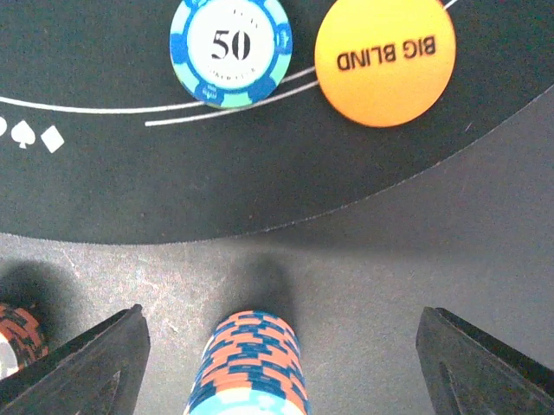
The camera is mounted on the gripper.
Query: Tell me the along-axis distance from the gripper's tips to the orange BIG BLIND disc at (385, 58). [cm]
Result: 5.7 centimetres more.
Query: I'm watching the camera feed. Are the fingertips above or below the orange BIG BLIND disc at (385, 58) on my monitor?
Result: In the frame, the fingertips are below the orange BIG BLIND disc at (385, 58).
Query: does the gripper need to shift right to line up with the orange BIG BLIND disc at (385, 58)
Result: yes
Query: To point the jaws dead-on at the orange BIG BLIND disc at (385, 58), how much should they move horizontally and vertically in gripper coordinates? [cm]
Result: The gripper should go 3.5 centimetres to the right and 6.8 centimetres up.
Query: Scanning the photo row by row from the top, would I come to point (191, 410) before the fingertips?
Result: No.
